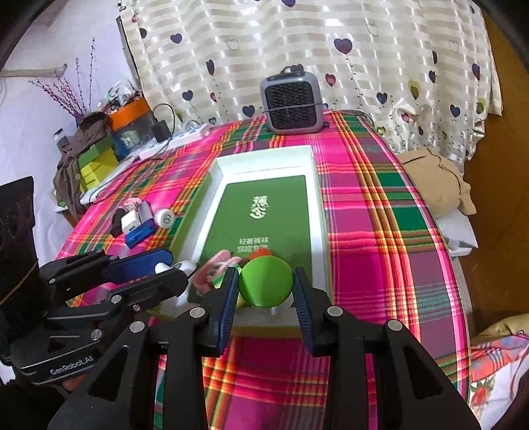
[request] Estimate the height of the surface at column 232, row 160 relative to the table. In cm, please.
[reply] It's 3.1 centimeters up.
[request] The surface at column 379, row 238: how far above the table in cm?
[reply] It's 0.0 centimeters up.
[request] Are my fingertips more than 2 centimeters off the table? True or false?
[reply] true
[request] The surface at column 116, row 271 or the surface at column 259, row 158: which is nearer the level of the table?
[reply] The surface at column 259, row 158 is lower.
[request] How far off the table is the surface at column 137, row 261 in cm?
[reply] It's 7.0 centimeters up.
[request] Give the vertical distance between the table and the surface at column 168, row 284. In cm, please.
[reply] Its height is 6.7 centimeters.
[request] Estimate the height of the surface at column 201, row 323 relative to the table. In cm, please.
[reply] It's 8.7 centimeters up.
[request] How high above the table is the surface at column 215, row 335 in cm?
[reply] Its height is 8.5 centimeters.
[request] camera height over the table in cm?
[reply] The camera is at 15.9 centimeters.
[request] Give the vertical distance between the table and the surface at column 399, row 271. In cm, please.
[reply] It's 0.0 centimeters up.
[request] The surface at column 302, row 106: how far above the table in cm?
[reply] Its height is 6.3 centimeters.
